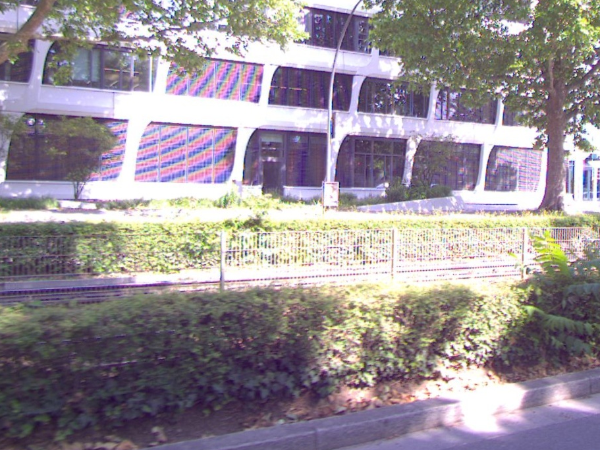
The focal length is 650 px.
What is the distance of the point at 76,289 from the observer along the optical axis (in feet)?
27.5

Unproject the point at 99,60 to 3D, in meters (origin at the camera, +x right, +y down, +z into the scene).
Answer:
(-10.00, -7.95, 33.02)

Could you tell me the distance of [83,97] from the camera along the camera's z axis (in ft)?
107

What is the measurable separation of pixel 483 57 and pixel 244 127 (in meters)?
13.4

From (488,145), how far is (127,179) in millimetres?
24607

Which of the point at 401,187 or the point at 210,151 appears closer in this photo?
the point at 401,187

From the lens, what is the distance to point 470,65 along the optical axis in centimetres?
2897

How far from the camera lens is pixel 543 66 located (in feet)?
104

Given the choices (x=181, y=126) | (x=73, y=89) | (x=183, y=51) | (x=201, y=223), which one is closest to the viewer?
(x=201, y=223)

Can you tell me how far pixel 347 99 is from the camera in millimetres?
38821

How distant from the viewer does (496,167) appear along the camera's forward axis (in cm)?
4451

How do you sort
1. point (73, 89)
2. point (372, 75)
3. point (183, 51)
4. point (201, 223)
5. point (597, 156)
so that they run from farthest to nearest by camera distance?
point (597, 156) > point (372, 75) > point (73, 89) > point (183, 51) > point (201, 223)

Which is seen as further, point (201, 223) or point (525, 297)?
point (201, 223)

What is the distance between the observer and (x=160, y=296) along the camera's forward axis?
848 centimetres

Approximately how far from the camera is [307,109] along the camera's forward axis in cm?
3770

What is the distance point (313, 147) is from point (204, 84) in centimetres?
723

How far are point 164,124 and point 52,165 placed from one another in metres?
5.79

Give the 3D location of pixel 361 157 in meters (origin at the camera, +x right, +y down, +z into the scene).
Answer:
(3.84, -3.99, 39.80)

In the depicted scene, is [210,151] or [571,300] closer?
[571,300]

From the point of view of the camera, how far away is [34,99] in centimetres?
3165

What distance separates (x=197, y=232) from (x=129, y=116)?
23859 millimetres

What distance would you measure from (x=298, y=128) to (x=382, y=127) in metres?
5.66

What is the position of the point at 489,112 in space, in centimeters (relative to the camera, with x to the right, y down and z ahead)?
(1322, -755, 4395)
